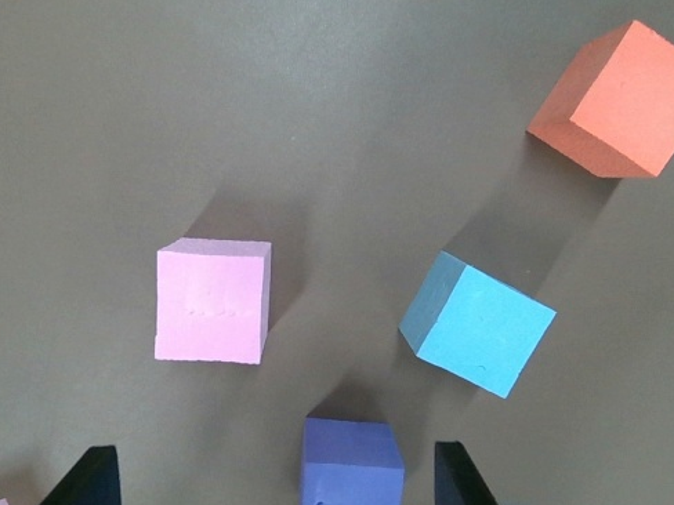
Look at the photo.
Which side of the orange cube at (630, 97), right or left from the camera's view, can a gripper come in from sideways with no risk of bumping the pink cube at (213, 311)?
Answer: right
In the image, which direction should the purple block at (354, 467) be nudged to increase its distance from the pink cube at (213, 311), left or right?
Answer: right
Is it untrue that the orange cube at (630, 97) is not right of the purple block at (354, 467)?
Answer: yes
